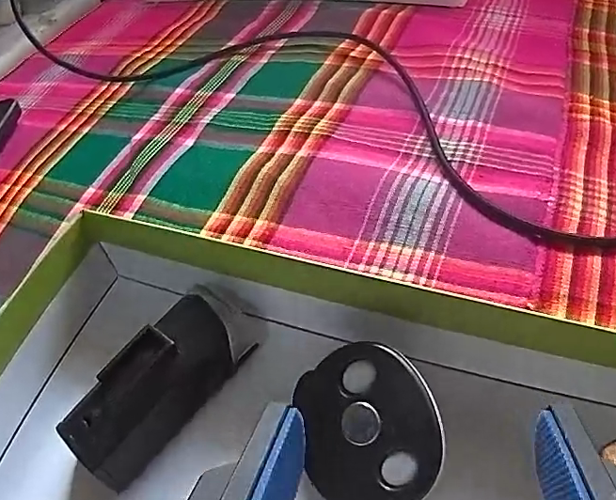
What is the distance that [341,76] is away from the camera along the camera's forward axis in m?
0.29

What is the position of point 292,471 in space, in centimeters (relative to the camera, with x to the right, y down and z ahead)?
(-0.4, 4.4, 10.9)

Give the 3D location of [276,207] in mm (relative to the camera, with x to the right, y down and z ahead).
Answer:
(-12, -17, 225)

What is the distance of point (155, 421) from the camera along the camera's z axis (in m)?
0.16

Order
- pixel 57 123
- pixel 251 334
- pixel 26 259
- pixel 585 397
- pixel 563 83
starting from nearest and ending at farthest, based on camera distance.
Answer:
pixel 585 397 < pixel 251 334 < pixel 26 259 < pixel 563 83 < pixel 57 123

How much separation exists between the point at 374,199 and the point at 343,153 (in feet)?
0.10

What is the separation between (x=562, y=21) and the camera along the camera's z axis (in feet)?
1.01

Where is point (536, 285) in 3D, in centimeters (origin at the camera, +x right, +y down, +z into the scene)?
(7.5, 1.2, 18.1)

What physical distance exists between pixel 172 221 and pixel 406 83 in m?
0.13

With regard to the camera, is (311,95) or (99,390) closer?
(99,390)

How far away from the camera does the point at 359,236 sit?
0.21 m

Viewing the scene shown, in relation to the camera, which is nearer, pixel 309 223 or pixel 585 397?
pixel 585 397

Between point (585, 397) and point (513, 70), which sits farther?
point (513, 70)

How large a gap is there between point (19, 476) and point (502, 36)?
1.032 ft

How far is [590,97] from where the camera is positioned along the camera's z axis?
0.25 metres

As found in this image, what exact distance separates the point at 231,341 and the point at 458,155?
12.4cm

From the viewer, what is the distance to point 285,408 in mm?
115

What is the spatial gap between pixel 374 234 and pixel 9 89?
0.31 meters

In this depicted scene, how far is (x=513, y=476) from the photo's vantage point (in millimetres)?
140

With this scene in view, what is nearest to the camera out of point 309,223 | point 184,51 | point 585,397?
point 585,397

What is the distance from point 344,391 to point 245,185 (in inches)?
4.64

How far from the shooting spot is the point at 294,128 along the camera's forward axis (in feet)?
0.85

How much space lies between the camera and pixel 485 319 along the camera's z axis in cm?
14.2
